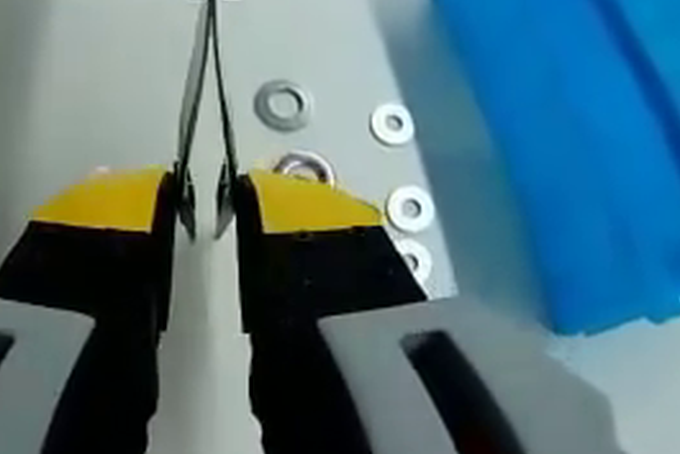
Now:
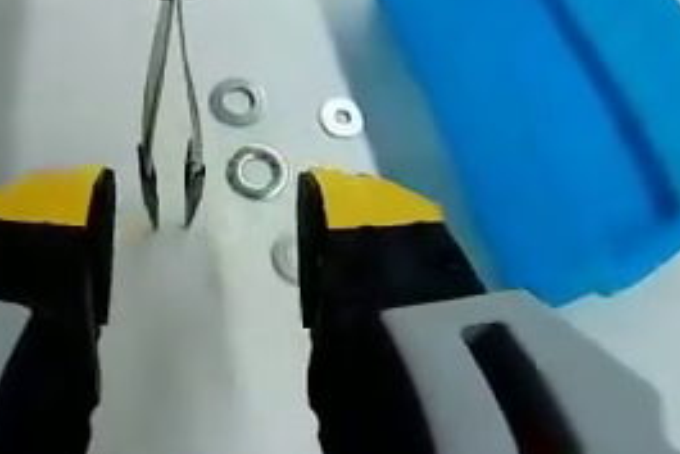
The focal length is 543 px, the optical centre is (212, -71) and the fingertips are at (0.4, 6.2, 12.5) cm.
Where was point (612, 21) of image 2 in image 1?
[665, 29]
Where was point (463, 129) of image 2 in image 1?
[517, 140]
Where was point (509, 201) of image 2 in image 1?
[563, 218]
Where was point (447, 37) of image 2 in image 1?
[507, 40]
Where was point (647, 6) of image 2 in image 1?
out of view
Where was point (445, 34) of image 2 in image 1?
[504, 38]
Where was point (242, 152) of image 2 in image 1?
[287, 159]
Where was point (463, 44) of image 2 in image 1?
[523, 49]
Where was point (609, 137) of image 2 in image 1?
[660, 152]
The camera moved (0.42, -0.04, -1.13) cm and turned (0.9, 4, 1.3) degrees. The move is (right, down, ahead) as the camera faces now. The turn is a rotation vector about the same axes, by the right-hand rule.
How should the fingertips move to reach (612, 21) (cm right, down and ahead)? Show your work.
In image 1: (665, 29)
Lens distortion: too large to triangulate
Depth by eye ~ 20.2 cm
Right of the camera ~ 18.8 cm
Down from the camera ~ 4.3 cm
Offset = (right, down, depth) - fingertips = (18.8, 4.3, 20.2) - (0.4, 6.2, 12.5) = (18.4, -1.9, 7.7) cm
Between the fingers? no
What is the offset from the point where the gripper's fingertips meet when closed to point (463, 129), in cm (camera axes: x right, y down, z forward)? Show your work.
In image 1: (517, 140)
Lens distortion: too large to triangulate
Depth by eye ~ 16.4 cm
Right of the camera ~ 8.6 cm
Down from the camera ~ 6.9 cm
Offset = (right, down, depth) - fingertips = (8.6, 6.9, 16.4) - (0.4, 6.2, 12.5) = (8.2, 0.7, 3.9) cm
Between the fingers? no
